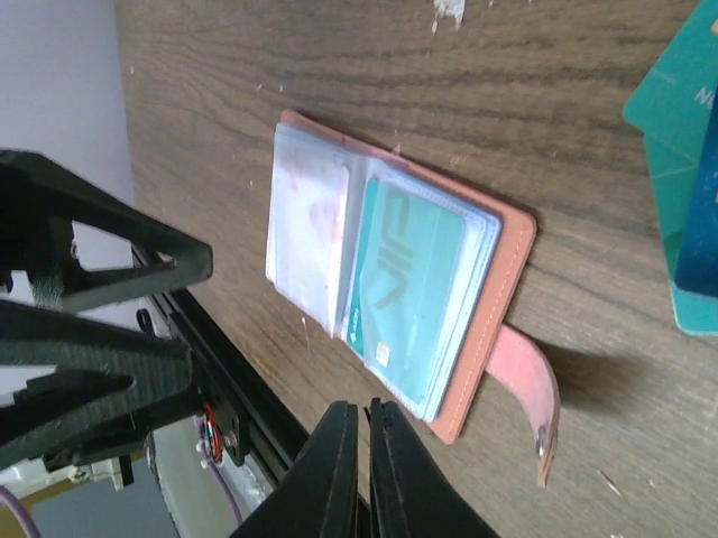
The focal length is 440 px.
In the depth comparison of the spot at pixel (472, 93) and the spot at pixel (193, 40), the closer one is the spot at pixel (472, 93).
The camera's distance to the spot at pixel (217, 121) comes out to thirty-two centimetres.
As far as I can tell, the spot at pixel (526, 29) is thirteen centimetres from the camera.
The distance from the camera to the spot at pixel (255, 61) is twenty-six centimetres.
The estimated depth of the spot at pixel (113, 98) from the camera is fifty-seven centimetres.
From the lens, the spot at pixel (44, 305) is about eighteen centimetres away.
